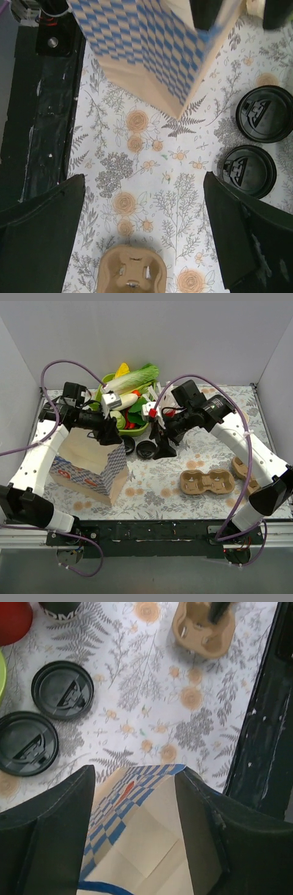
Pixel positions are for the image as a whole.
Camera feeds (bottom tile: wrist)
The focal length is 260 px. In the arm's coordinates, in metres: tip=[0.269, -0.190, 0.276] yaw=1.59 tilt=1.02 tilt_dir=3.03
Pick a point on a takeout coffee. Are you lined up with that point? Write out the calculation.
Takeout coffee: pixel (58, 602)
Where the gripper would land, going straight down: (102, 774)
Offset right in the image ≈ -0.071 m
Offset up in the image ≈ 0.231 m
Image right, in the arm's axes = (cos(yaw), sin(yaw)) = (cos(1.59), sin(1.59)) = (-0.019, 1.000)
Image up, in the arm's axes = (-sin(yaw), cos(yaw)) = (-1.000, -0.019)
Move = offset right * image right + offset up * image up = -0.071 * (-0.019, 1.000) + 0.231 * (-1.000, -0.019) = (-0.230, -0.075) m
Target = tip + move = (0.269, -0.190) + (-0.230, -0.075) = (0.039, -0.265) m
Length of the move = sqrt((-0.230)^2 + (-0.075)^2) = 0.242 m
Lined up (within 0.02 m)? 0.242 >= 0.02, so no
